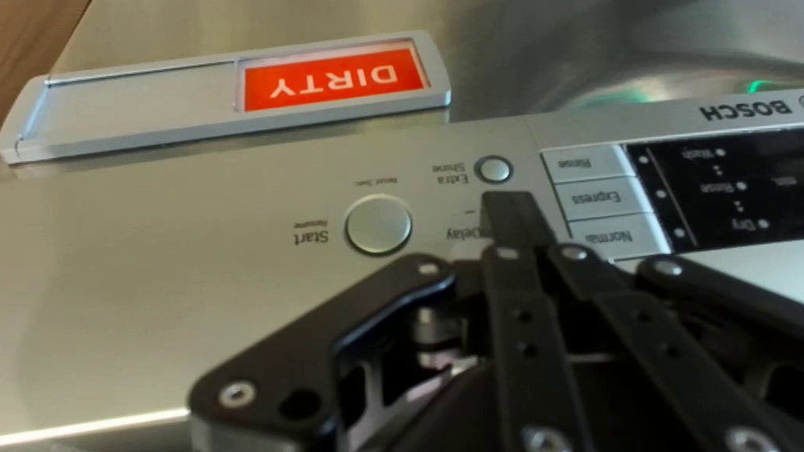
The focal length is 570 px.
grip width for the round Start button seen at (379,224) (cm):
2
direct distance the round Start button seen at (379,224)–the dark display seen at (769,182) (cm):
13
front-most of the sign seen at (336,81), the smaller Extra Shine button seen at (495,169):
smaller Extra Shine button
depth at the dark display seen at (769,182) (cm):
19
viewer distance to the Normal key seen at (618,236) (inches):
7
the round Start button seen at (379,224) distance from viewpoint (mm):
182
